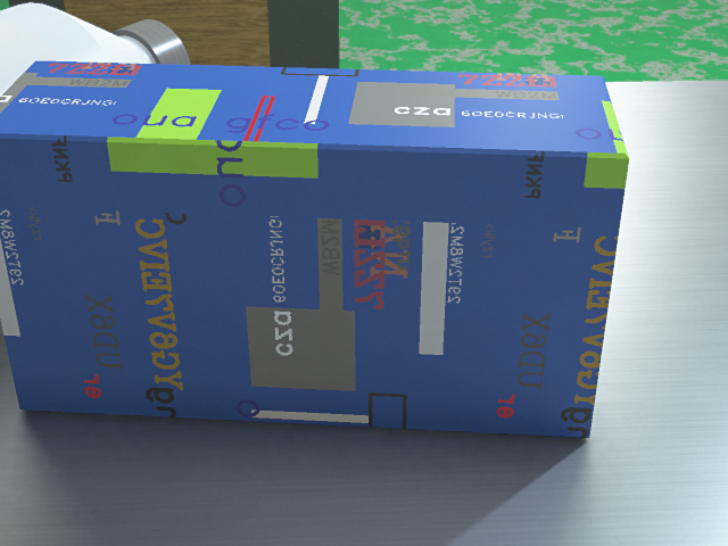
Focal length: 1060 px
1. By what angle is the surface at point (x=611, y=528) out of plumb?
90°.
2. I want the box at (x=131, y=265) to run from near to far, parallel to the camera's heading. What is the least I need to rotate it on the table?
86°.
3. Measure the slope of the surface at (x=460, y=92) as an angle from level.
0°.
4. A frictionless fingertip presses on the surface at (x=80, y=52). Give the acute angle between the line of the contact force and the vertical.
44°.
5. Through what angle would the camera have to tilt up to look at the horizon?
31°.
